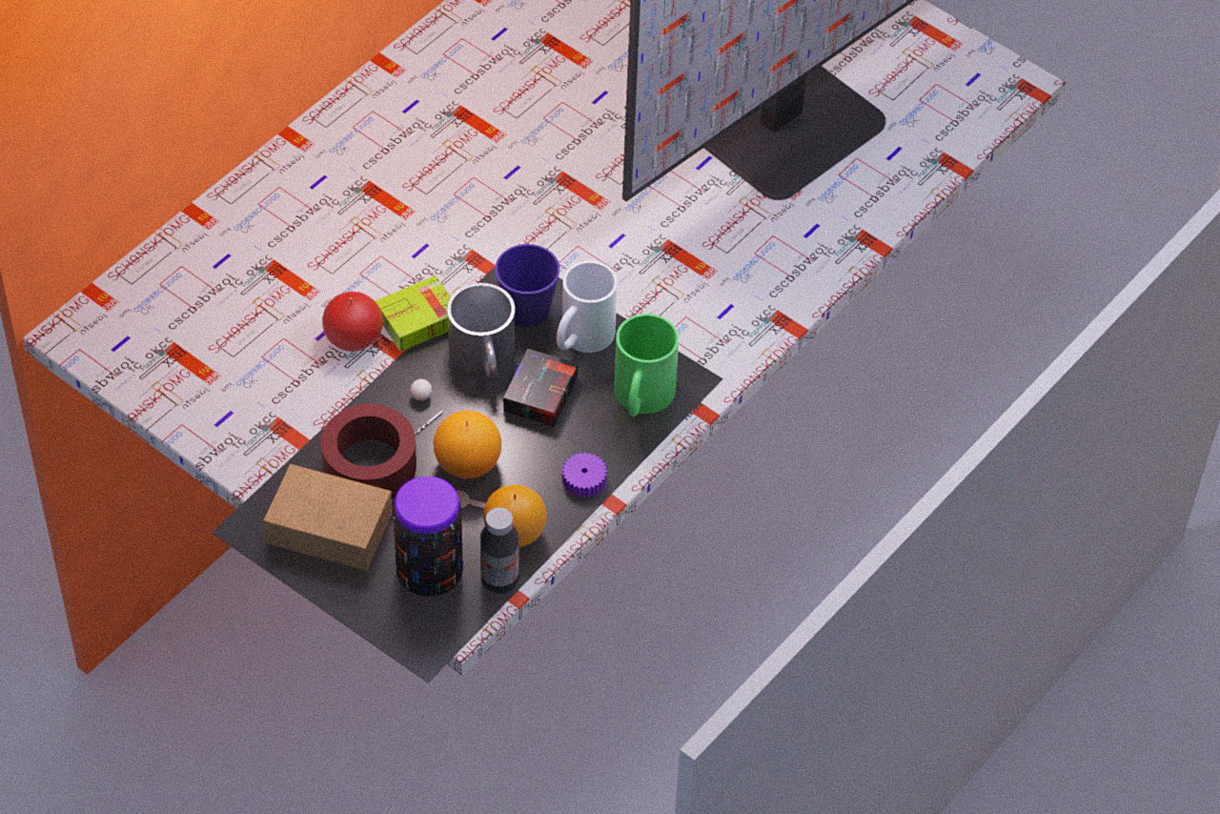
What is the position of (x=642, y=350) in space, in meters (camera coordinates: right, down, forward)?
(0.041, -0.070, 3.696)

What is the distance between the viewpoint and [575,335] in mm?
3715

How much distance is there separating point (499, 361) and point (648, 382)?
0.199 meters

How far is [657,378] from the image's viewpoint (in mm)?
3627

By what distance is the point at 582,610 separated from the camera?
4.425 metres

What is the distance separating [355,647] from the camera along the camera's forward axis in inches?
172.28

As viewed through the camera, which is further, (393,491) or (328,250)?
(328,250)

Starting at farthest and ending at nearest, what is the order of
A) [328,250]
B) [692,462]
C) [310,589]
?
[692,462] > [328,250] > [310,589]

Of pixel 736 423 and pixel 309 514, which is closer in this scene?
pixel 309 514

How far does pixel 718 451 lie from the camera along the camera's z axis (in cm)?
461.0

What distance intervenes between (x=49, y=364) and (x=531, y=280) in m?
0.612

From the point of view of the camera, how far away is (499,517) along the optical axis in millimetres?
3430

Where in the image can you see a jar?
(428, 537)

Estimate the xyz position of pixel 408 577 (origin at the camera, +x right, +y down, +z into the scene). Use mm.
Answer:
(-235, 198, 3481)

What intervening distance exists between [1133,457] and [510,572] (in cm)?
97.7

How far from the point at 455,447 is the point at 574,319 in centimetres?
25.0

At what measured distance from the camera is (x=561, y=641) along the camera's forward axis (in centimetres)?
439.2

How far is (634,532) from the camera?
177.70 inches

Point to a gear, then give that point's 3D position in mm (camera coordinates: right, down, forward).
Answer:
[584,475], at (-30, 82, 3597)
